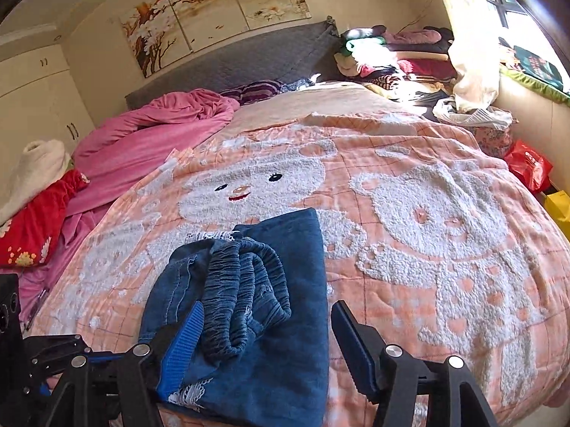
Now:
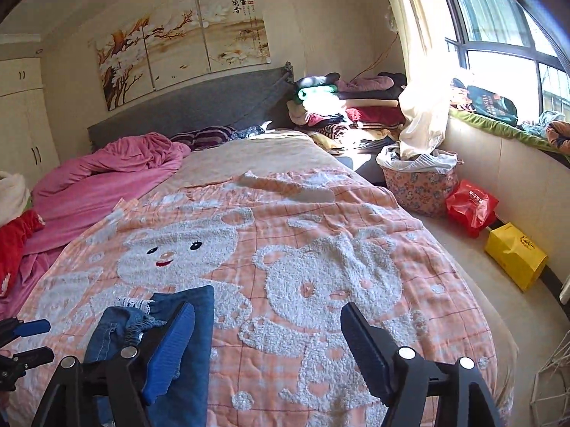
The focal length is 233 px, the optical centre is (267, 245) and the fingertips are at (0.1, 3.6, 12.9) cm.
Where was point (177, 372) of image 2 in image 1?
[286, 313]
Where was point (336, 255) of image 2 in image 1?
[440, 182]
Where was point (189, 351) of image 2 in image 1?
[300, 285]
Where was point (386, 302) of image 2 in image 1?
[497, 232]
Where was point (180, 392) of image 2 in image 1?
[291, 343]
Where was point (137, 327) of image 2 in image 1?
[231, 247]
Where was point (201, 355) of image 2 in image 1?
[315, 290]
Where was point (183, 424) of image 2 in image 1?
[298, 391]
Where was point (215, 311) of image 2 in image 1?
[322, 238]
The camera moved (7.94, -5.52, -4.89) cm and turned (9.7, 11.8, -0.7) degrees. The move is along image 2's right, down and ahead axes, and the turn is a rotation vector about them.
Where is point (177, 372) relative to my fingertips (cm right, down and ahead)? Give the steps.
Match in image 1: (286, 313)
Lens distortion: too large to triangulate
Depth ≈ 22.1 cm
Right of the camera ≈ -10.2 cm
Down from the camera ≈ 14.4 cm
From the fingertips = (right, down, depth) − fingertips = (-10.2, 14.4, 22.1) − (0.1, 3.6, 12.9) = (-10.3, 10.8, 9.2) cm
If I closed now, would that point be between the fingertips? no
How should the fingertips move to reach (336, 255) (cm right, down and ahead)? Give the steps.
Match in image 1: (440, 182)
Lens distortion: too large to triangulate
Depth ≈ 36.5 cm
Right of the camera ≈ 11.2 cm
Down from the camera ≈ 1.6 cm
From the fingertips = (right, down, depth) − fingertips = (11.2, 1.6, 36.5) − (0.1, 3.6, 12.9) = (11.1, -2.0, 23.6) cm
If I closed now, would that point be between the fingertips? no
